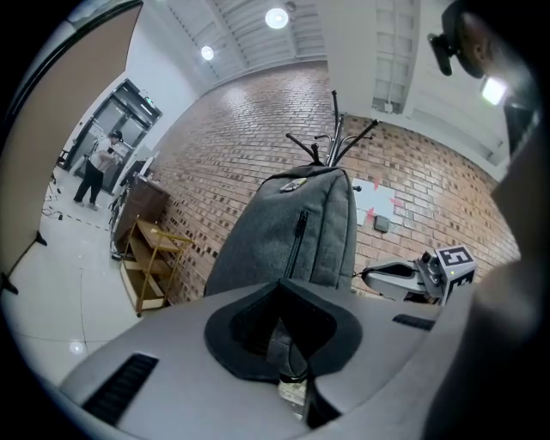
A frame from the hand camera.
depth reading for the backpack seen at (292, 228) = 8 in
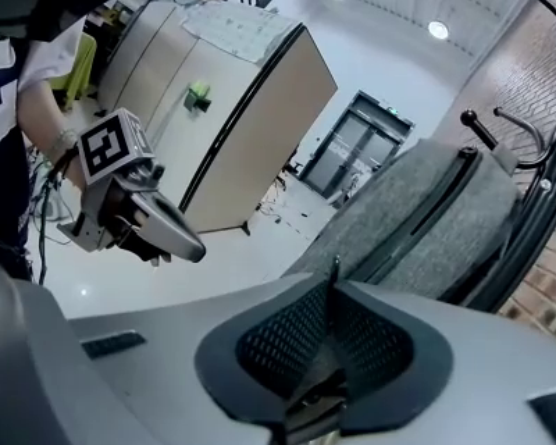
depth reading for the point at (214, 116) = 50 in
